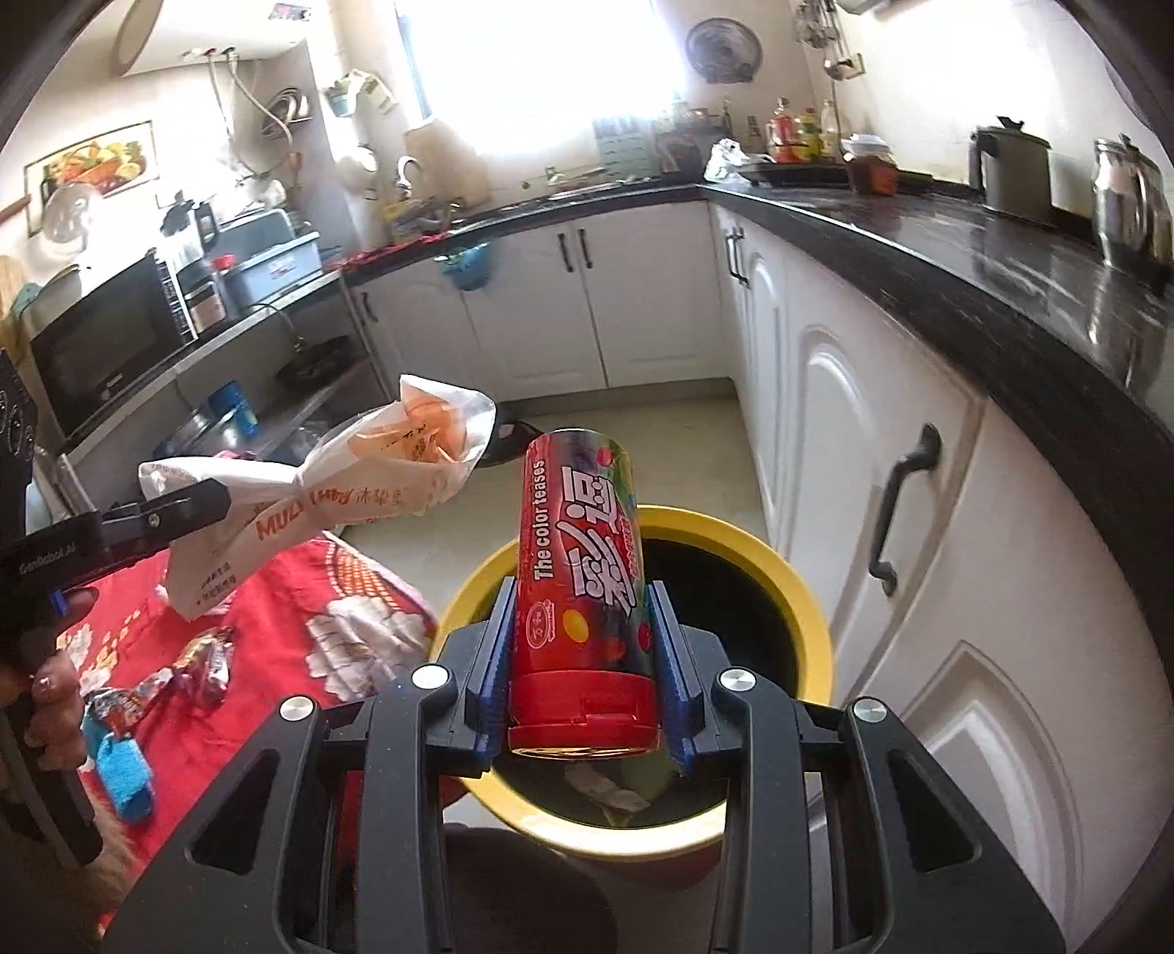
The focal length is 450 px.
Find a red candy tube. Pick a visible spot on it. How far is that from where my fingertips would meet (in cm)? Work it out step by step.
Where the fingertips would meet: pixel (587, 606), depth ~ 12.9 cm
Red candy tube: pixel (580, 677), depth ~ 8.7 cm
Ahead = object depth - fingertip depth = 8.7 - 12.9 = -4.2 cm
Right of the fingertips ~ -0.2 cm
Down from the fingertips ~ 0.4 cm
Distance = sqrt(ahead**2 + right**2 + down**2) = sqrt((-4.2)**2 + (-0.2)**2 + 0.4**2) = 4.2 cm
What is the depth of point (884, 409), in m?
0.245
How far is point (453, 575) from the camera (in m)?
1.130
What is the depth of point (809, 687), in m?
0.236
